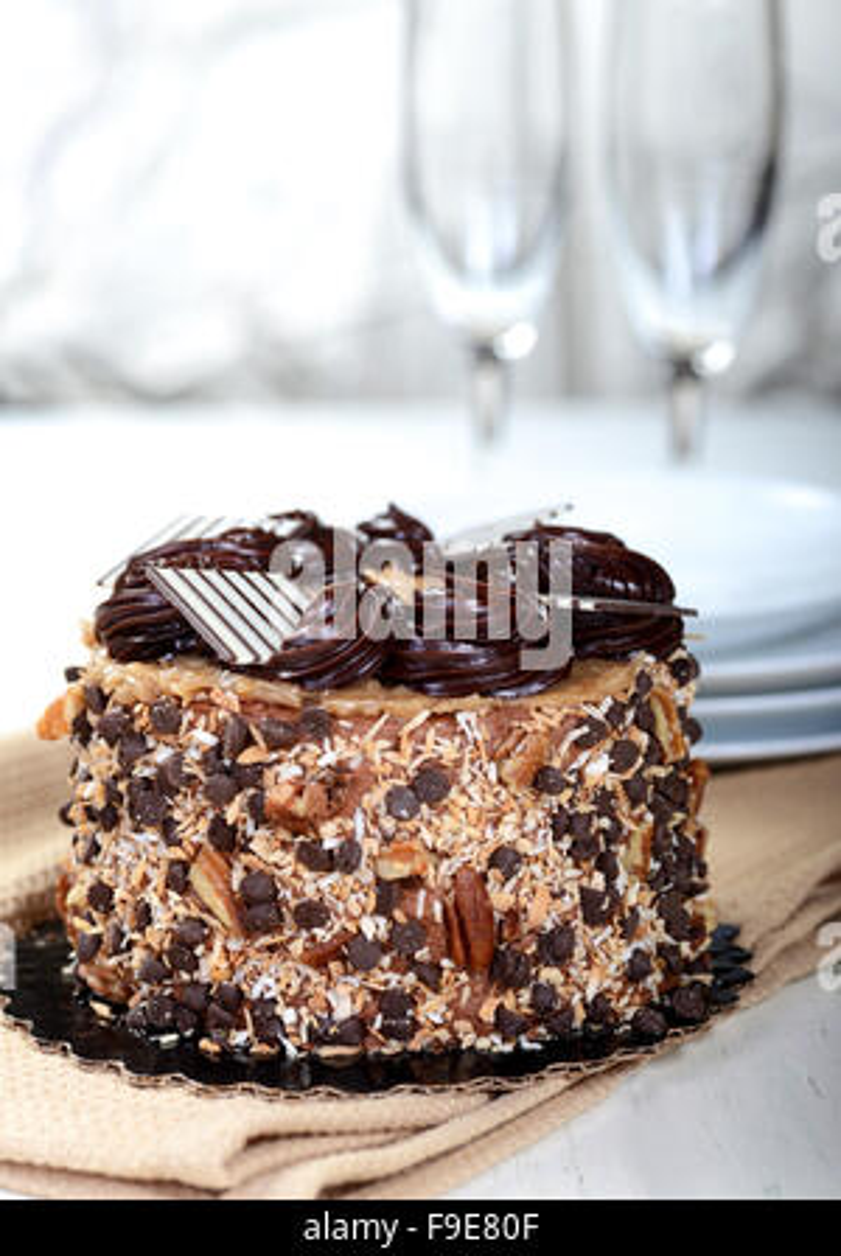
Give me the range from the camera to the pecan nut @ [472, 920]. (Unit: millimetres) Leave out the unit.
783
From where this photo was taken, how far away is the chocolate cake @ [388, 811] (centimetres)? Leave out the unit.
77.6
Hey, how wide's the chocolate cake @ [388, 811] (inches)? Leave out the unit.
6.3
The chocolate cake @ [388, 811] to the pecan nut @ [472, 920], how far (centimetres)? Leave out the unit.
3.6
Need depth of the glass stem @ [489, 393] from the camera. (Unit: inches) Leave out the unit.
51.8
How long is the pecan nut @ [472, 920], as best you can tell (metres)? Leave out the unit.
0.025
